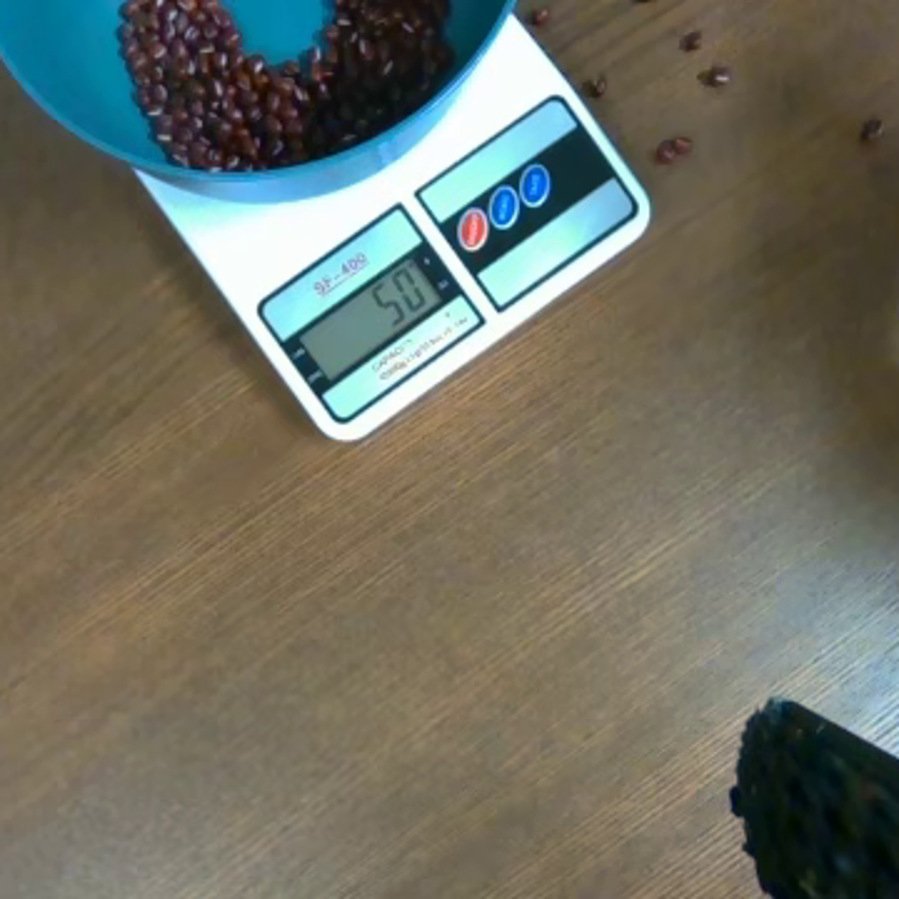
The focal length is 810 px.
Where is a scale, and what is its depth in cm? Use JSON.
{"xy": [380, 275], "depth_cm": 30.5}
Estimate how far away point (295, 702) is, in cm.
31.1
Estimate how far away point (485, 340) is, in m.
0.31
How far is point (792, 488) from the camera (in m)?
0.31
